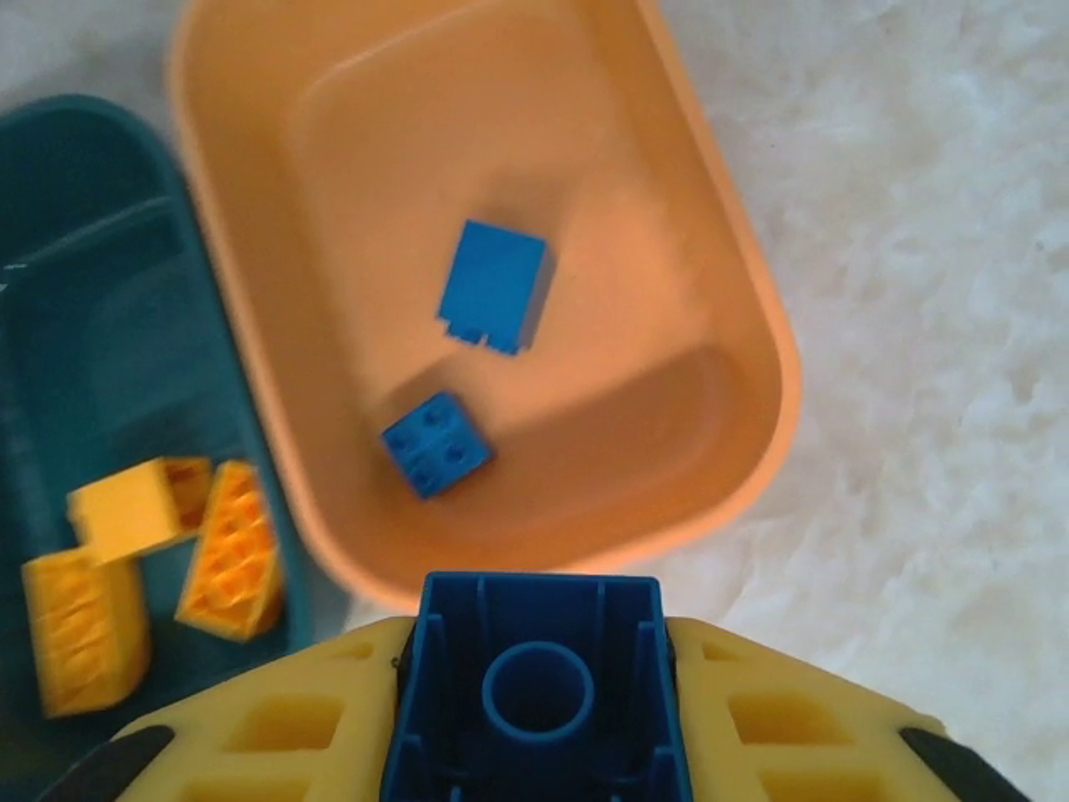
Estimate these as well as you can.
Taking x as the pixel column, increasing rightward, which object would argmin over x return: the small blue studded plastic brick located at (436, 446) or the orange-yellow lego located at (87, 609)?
The orange-yellow lego
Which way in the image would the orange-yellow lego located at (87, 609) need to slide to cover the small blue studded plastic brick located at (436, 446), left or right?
Right
